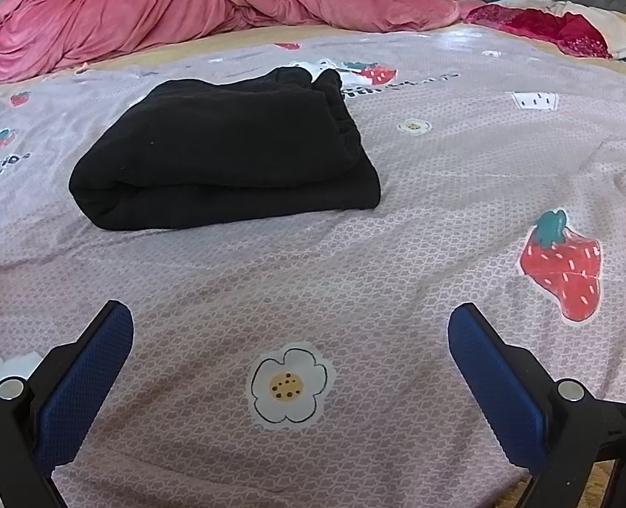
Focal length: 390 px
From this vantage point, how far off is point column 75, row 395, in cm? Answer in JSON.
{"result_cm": 7.1}
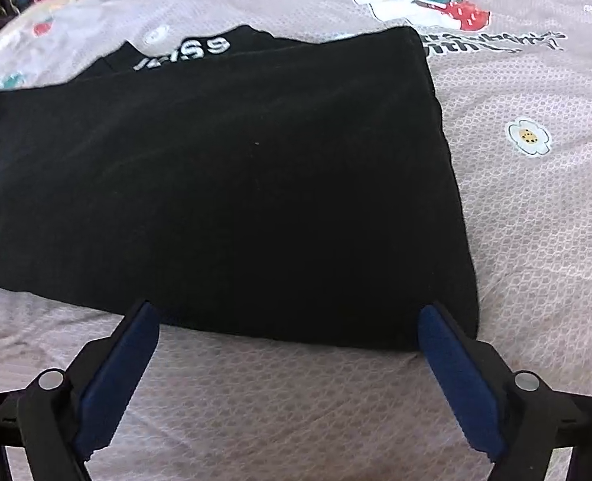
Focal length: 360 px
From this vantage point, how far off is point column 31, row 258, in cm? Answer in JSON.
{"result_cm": 16.5}
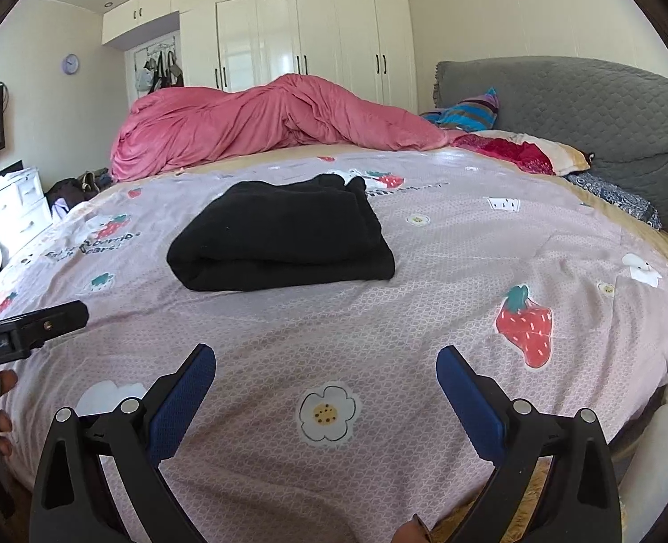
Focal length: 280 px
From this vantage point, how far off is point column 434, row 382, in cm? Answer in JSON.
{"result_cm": 13.5}
